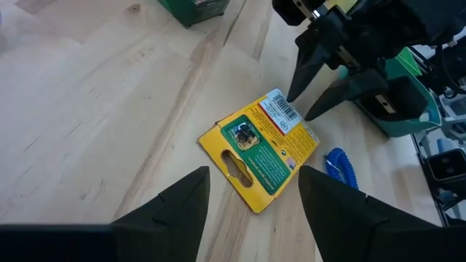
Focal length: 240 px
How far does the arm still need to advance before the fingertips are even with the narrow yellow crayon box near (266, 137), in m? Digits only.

0.087

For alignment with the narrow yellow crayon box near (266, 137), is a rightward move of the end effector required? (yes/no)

yes

